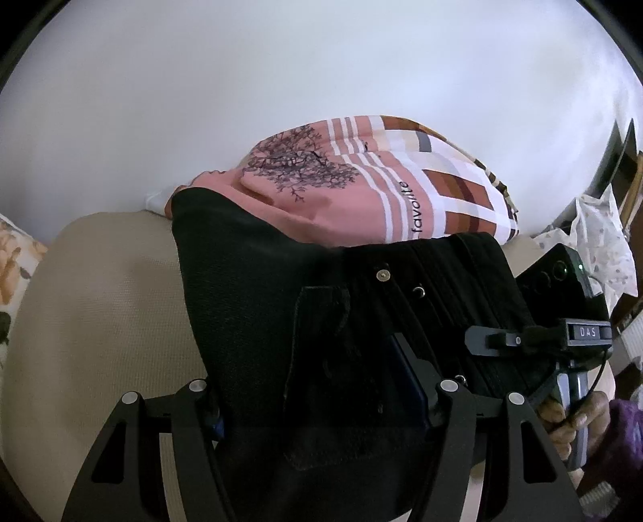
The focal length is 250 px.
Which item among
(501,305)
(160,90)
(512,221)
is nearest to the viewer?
(501,305)

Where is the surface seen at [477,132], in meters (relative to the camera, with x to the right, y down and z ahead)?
(0.368, -0.326, 0.434)

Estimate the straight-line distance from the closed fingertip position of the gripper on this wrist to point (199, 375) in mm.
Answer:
132

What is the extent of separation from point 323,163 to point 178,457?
36.6 centimetres

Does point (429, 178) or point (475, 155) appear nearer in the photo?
point (429, 178)

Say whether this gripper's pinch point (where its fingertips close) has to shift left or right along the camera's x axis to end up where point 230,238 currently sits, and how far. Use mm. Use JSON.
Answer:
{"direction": "left", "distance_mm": 50}

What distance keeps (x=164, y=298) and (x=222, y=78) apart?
33.8 cm

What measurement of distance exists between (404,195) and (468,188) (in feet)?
0.507

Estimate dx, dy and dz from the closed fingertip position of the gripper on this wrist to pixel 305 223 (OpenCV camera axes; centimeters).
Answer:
(-2.0, -8.7, 14.1)

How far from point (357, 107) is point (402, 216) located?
0.241m

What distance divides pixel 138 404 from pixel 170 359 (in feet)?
0.491

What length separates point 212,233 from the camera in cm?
12.2

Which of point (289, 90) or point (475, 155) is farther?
point (475, 155)

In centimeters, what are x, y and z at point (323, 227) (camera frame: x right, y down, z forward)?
(0.0, -4.7, 27.4)

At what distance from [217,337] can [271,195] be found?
0.214m

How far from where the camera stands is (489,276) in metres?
0.156

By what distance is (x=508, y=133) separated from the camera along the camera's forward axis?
43.7cm

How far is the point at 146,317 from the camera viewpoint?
0.199 meters

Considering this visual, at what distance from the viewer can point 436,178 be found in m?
0.330

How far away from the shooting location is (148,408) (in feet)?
0.198

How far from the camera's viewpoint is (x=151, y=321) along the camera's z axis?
19.9cm

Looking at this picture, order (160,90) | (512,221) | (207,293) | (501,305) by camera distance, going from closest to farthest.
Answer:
(207,293) < (501,305) < (160,90) < (512,221)

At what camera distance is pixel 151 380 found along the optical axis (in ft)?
0.532

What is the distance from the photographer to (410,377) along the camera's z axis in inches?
3.23

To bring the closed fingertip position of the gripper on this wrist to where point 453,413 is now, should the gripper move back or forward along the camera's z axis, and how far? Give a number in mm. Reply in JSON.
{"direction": "back", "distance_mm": 72}

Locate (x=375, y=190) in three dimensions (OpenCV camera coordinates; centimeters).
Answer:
(6.7, -10.0, 29.7)

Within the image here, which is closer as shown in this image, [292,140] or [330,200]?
[330,200]
